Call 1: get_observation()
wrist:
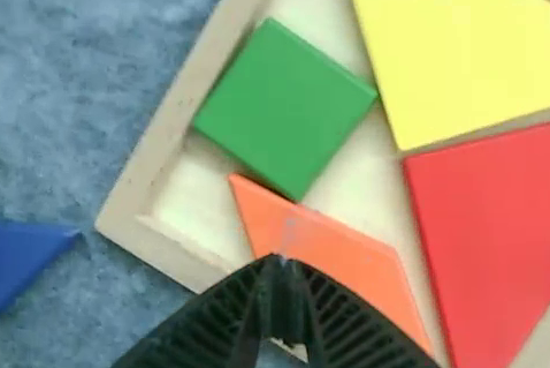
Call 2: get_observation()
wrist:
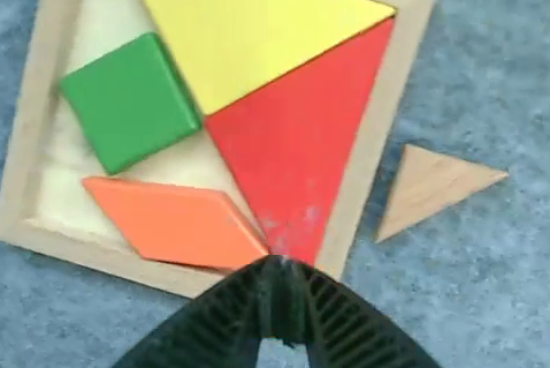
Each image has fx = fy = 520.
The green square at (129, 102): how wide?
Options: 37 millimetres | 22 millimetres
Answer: 37 millimetres
